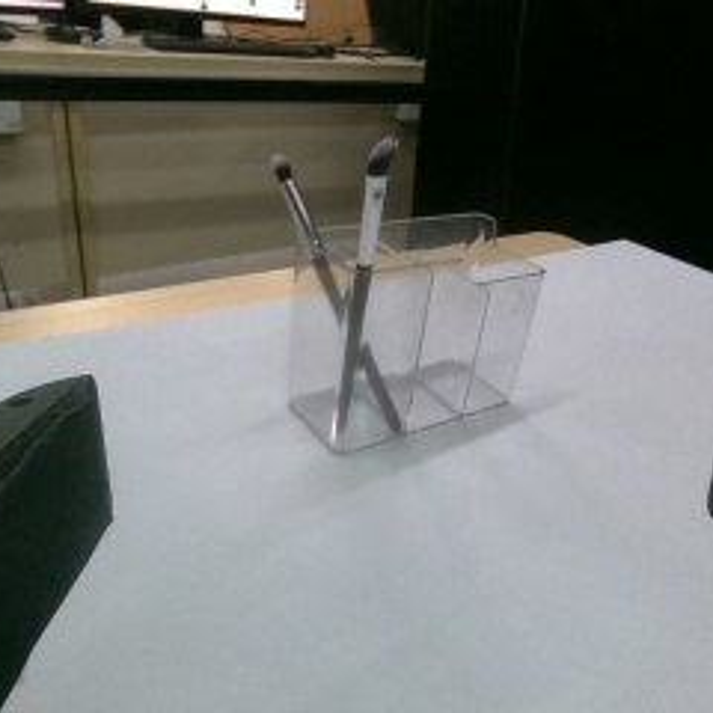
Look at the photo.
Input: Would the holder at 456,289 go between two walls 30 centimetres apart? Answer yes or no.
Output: Yes
